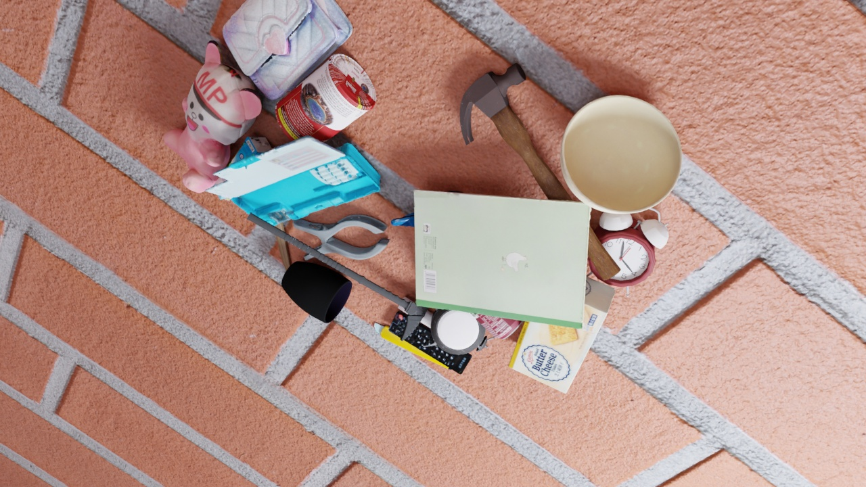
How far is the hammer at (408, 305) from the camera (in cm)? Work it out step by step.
Edges: (247, 217), (424, 313)
True span across the view ≈ 32.6 cm
Apparent span = √((424 - 247)² + (313 - 217)²) = 201 px
Focal length ≈ 620 px
Depth = focal length × true span / apparent span = 620 × 32.6 / 201 = 100.6 cm
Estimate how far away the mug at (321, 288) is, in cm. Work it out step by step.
Edges: (285, 271), (345, 304)
True span across the view ≈ 11.7 cm
Apparent span = √((345 - 285)² + (304 - 271)²) = 68 px
Depth = focal length × true span / apparent span = 620 × 11.7 / 68 = 106.7 cm
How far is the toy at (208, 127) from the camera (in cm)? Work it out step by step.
Edges: (238, 70), (184, 185)
True span across the view ≈ 19.1 cm
Apparent span = √((238 - 184)² + (185 - 70)²) = 127 px
Depth = focal length × true span / apparent span = 620 × 19.1 / 127 = 93.2 cm
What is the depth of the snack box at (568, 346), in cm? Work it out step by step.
Edges: (591, 278), (539, 381)
True span across the view ≈ 17.6 cm
Apparent span = √((591 - 539)² + (381 - 278)²) = 115 px
Depth = focal length × true span / apparent span = 620 × 17.6 / 115 = 94.9 cm
